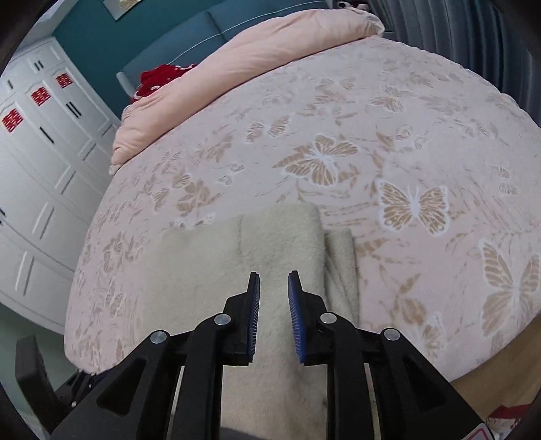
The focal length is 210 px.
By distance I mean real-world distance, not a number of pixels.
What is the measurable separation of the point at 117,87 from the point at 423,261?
98.29 inches

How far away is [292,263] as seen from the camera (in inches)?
7.21

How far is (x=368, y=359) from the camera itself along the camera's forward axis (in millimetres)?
62

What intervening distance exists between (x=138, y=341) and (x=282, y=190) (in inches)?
14.65

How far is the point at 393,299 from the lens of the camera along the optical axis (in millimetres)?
182

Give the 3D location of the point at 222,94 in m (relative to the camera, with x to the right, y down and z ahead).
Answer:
(-0.237, -0.634, 0.834)

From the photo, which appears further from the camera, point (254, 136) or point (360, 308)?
point (254, 136)

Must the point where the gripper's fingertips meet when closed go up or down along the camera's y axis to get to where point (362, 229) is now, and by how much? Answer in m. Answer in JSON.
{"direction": "up", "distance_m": 0.034}

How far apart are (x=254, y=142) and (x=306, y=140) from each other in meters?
0.130

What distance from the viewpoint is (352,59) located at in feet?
1.959

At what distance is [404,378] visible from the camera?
43mm

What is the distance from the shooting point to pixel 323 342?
69 mm

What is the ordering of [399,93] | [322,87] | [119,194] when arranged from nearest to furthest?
[399,93]
[322,87]
[119,194]

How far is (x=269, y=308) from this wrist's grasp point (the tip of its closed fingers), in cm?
4.8

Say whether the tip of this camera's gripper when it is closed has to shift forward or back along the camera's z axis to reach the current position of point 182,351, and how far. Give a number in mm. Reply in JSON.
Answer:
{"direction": "back", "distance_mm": 65}

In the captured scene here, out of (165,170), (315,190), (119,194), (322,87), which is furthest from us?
(119,194)

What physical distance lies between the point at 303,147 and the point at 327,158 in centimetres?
6.4

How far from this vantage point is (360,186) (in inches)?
10.98

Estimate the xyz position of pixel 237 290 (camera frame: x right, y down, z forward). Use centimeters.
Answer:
(-3.2, 6.0, 19.1)

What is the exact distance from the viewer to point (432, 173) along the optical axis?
9.33 inches

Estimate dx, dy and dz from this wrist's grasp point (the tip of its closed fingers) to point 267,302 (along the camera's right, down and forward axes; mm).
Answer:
(-5, 27, 42)

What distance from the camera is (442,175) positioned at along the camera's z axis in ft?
0.747

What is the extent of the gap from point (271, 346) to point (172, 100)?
3.458 ft

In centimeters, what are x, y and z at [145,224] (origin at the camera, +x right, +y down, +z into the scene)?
(-32.4, -0.8, 46.9)

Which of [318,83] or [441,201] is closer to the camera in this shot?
[441,201]

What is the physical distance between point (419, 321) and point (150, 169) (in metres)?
0.856
